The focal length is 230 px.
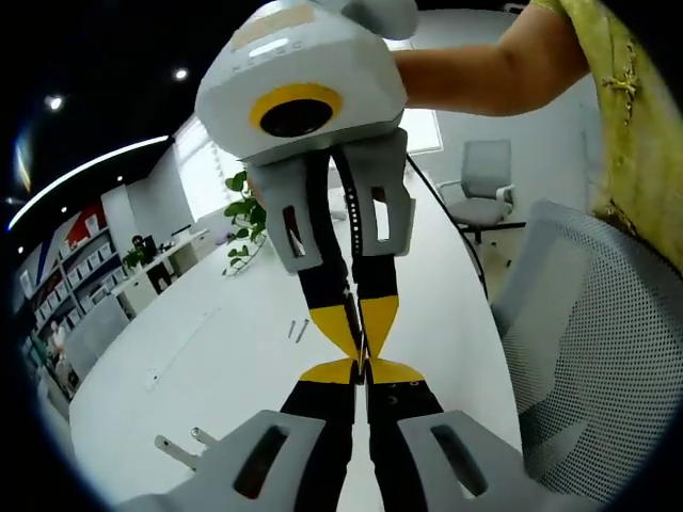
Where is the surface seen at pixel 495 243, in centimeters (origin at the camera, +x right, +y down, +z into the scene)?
(122.0, -14.5, 172.1)

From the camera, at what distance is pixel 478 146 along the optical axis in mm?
1403

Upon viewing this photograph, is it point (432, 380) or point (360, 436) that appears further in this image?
point (432, 380)

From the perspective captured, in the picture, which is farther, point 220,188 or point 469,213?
point 220,188

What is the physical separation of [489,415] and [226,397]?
0.32 m

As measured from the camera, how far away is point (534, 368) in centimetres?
16.9

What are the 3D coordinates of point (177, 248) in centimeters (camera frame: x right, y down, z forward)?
(-246.4, -16.6, 235.8)

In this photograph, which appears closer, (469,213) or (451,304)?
(451,304)

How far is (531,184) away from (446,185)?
1.14 meters

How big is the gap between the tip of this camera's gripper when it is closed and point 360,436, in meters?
0.12

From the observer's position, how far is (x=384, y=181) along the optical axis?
0.334 feet

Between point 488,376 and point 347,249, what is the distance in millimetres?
463

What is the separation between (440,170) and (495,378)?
2182 millimetres

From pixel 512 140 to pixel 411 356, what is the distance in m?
2.37

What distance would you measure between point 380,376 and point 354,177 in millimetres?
93

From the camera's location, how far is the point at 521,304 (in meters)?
0.23

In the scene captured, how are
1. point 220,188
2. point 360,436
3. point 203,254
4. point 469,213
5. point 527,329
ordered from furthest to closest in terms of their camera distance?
point 220,188
point 203,254
point 469,213
point 527,329
point 360,436

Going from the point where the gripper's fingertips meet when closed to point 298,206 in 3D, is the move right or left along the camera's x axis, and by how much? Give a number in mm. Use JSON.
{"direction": "left", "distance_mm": 34}

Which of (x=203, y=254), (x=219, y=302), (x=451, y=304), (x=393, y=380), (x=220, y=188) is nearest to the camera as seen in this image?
(x=393, y=380)

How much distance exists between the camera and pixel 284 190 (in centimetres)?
10.8

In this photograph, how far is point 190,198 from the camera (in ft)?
10.35

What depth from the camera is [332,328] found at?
123 mm

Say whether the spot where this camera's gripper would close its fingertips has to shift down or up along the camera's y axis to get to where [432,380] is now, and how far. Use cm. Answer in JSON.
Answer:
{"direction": "down", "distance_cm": 6.9}

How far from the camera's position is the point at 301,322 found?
1.171 ft

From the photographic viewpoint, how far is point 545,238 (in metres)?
0.19

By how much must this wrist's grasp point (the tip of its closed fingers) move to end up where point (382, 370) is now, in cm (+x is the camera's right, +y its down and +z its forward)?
(0.8, -0.7, -1.9)

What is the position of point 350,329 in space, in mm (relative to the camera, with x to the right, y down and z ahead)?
(-4, 39, 122)
